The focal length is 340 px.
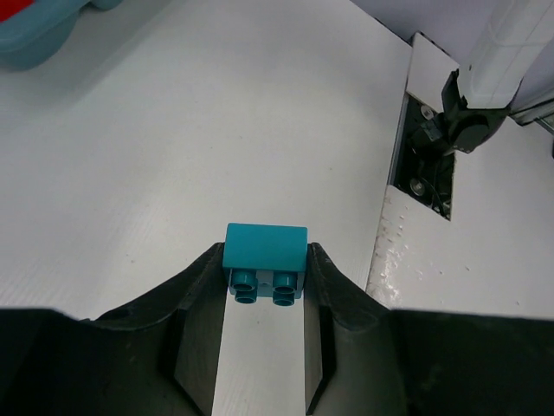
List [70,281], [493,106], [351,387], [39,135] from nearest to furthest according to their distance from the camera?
[351,387]
[70,281]
[39,135]
[493,106]

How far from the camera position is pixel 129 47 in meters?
0.393

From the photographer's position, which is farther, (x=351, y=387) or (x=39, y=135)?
(x=39, y=135)

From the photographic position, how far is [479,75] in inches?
15.24

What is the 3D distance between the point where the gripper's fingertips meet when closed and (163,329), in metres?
0.087

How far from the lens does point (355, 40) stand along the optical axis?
1.921 ft

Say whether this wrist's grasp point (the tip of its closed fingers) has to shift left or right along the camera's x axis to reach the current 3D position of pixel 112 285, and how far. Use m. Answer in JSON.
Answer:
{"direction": "left", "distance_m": 0.140}

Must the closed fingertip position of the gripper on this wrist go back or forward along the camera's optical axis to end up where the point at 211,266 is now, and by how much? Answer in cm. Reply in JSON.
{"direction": "back", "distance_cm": 3.6}

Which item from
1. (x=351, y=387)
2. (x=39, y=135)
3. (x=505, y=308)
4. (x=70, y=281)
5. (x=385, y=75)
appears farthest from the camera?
(x=385, y=75)

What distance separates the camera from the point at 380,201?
48.2 centimetres

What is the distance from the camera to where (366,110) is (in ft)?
1.756

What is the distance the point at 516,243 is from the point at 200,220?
0.557 meters

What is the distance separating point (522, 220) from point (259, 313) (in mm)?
554

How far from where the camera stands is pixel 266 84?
464mm

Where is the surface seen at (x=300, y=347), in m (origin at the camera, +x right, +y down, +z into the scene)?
(0.029, 0.143, 0.361)

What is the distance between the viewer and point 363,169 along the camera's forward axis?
489 mm

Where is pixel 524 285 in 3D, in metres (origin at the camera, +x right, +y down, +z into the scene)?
(0.419, 0.121, 0.559)

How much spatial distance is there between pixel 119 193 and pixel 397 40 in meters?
0.588

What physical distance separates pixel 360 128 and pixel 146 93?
306 mm

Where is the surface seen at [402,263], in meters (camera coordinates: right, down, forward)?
(0.177, 0.069, 0.460)

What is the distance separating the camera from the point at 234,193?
0.388 meters

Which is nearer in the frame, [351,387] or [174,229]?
[351,387]

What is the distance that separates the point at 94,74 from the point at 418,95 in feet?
1.702

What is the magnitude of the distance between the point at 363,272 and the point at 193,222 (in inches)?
8.73

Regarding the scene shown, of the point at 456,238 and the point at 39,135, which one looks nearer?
the point at 39,135

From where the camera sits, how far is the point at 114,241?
318 millimetres

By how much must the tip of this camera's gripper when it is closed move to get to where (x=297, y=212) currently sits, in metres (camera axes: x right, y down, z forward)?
(0.035, -0.017, 0.266)
